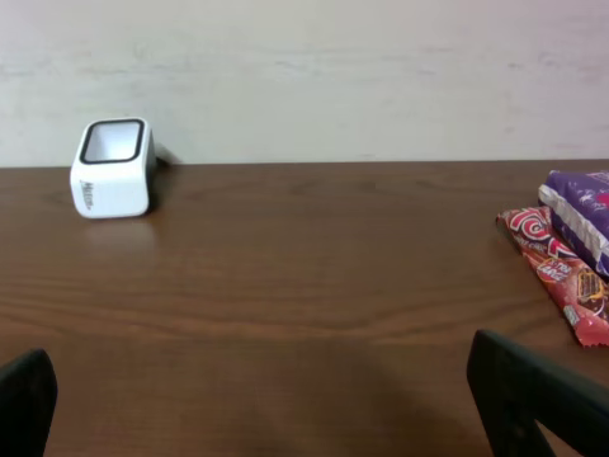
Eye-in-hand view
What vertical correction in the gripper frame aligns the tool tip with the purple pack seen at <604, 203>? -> down 2.2 inches
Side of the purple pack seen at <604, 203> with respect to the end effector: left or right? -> right
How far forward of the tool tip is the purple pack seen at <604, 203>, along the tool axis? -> 10.2 inches
